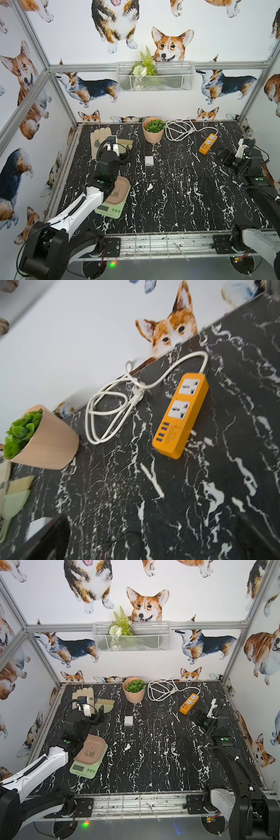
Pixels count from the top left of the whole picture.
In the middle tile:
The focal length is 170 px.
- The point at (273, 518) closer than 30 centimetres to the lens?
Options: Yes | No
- Yes
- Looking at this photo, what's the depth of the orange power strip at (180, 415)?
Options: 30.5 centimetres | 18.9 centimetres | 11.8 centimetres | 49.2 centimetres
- 30.5 centimetres
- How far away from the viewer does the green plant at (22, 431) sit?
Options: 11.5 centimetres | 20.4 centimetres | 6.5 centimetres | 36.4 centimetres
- 36.4 centimetres
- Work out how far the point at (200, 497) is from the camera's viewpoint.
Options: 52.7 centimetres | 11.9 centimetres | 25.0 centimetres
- 25.0 centimetres
